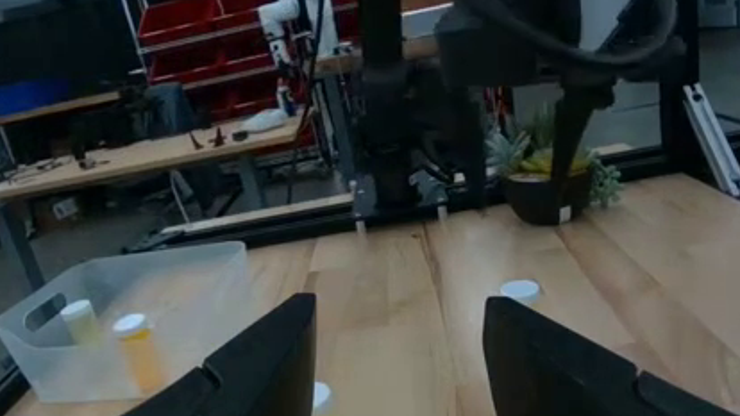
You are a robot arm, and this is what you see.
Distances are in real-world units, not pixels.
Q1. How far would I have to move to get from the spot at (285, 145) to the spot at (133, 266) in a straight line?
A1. I'd say 185.0 cm.

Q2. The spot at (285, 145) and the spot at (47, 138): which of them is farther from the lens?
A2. It would be the spot at (47, 138).

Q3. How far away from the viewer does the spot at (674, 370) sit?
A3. Somewhere near 38.4 cm.

